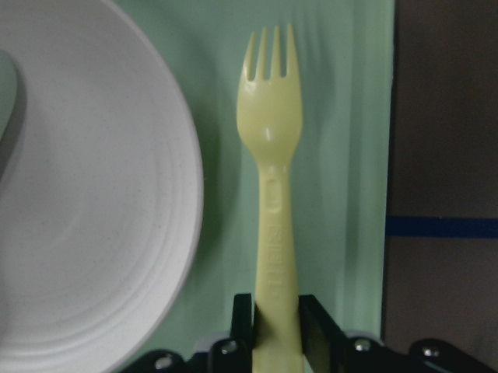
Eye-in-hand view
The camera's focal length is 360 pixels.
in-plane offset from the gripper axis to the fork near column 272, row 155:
left 0.2 centimeters and up 7.1 centimeters
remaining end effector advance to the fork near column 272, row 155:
1.3 centimeters
